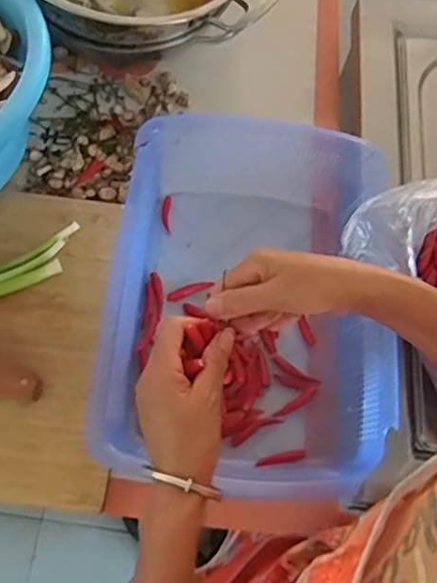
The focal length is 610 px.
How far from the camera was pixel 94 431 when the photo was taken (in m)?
0.550

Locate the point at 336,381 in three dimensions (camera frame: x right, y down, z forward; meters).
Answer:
(0.128, 0.096, 0.687)

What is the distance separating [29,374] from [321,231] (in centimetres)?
37.9

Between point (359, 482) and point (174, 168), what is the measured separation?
1.301 feet

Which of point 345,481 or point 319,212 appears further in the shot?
point 319,212

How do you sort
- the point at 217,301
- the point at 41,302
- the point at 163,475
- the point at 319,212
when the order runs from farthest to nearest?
the point at 319,212 → the point at 41,302 → the point at 217,301 → the point at 163,475

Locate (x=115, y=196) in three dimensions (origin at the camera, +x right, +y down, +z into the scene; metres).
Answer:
(-0.124, -0.113, 0.723)

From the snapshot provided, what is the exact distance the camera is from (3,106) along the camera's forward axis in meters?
0.605

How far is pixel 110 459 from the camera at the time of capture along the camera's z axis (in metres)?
0.546

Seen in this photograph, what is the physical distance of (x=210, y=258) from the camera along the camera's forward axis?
28.88 inches

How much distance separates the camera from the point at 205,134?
0.702 meters

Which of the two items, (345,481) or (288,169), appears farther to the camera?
(288,169)

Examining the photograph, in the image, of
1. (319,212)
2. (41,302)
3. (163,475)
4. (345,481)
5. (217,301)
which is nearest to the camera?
(163,475)

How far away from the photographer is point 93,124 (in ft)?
2.510

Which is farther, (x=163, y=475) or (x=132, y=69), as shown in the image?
(x=132, y=69)

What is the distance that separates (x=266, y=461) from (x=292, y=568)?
0.680ft

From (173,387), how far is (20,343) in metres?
0.286

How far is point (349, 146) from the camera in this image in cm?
69.2

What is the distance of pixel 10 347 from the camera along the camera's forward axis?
652 millimetres

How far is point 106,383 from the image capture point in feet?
1.929

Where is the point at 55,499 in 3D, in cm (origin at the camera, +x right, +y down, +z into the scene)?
(-15.8, 20.0, 61.6)

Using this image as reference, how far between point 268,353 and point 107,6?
1.534 feet

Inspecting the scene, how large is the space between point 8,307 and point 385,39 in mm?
574
